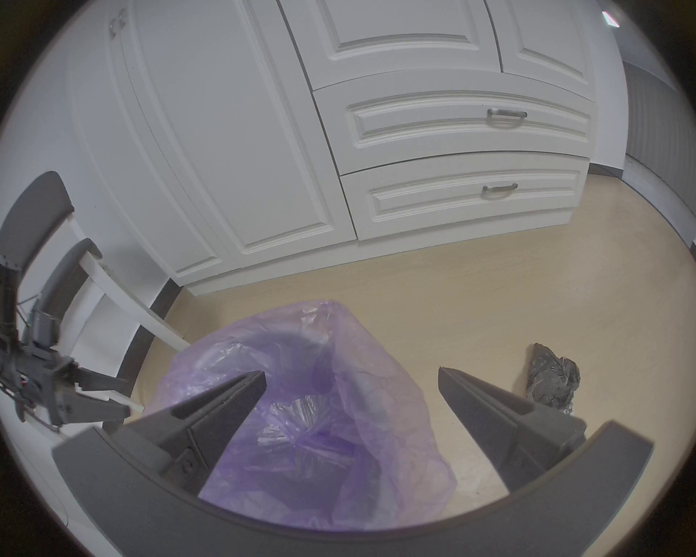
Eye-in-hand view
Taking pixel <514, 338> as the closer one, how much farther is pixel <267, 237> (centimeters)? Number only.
21.4

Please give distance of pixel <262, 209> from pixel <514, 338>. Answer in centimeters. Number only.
64.4

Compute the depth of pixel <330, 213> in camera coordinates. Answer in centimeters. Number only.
45.4

